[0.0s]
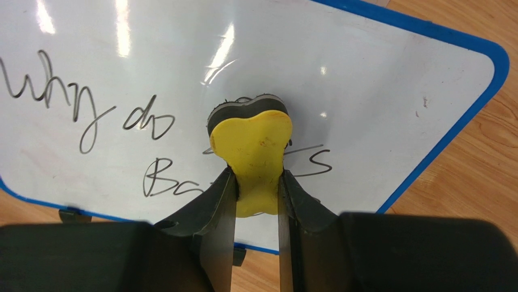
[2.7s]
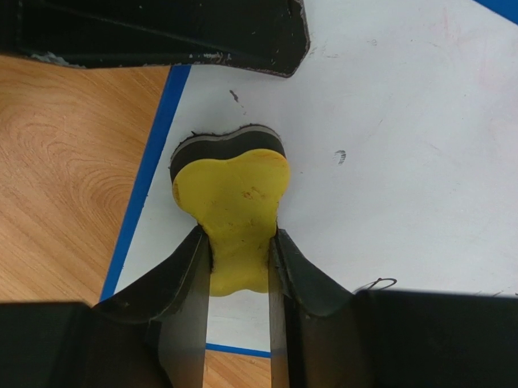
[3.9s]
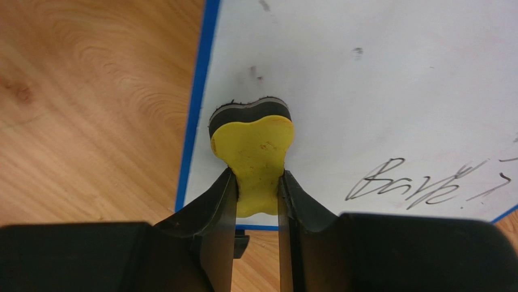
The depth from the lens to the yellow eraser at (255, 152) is 12 centimeters.
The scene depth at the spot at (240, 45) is 11 centimeters.
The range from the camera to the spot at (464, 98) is 14 centimeters.
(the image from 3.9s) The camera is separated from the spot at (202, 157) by 15 centimeters.
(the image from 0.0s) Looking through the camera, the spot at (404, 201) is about 25 centimeters away.
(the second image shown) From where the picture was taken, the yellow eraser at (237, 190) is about 12 centimeters away.
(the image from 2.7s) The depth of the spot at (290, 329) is 7 centimeters.
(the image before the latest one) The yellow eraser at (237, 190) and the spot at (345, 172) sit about 5 centimeters from each other.
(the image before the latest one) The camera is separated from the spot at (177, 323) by 7 centimeters.
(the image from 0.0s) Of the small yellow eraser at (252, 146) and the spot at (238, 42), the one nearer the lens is the small yellow eraser at (252, 146).
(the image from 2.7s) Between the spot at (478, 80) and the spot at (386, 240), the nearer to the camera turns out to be the spot at (478, 80).
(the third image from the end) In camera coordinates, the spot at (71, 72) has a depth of 16 centimeters.
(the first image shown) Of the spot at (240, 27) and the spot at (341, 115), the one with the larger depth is the spot at (341, 115).
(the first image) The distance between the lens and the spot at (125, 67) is 16 centimeters.
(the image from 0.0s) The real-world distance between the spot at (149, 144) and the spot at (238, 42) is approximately 10 centimeters.
